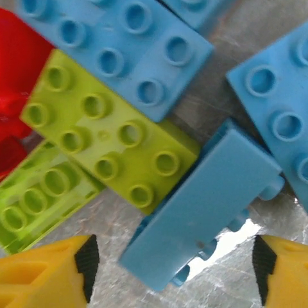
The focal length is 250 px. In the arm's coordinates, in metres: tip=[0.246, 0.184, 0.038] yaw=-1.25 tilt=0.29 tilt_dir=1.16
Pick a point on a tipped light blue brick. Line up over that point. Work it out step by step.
Tipped light blue brick: at (203, 201)
Going straight down, the gripper lands at: (175, 246)
Gap right in the image ≈ 0.010 m
Gap up in the image ≈ 0.023 m
Image right, in the arm's axes = (cos(yaw), sin(yaw)) = (cos(-1.25), sin(-1.25)) = (0.315, -0.949)
Image up, in the arm's axes = (-sin(yaw), cos(yaw)) = (0.949, 0.315)
Move = gap right × image right + gap up × image up = 0.010 × (0.315, -0.949) + 0.023 × (0.949, 0.315) = (0.025, -0.002) m
Goal = tip + move = (0.246, 0.184) + (0.025, -0.002) = (0.271, 0.182) m
Distance to move = √(0.025² + (-0.002)²) = 0.025 m
Lined up before the move (within 0.02 m)? 0.025 ≥ 0.02, so no
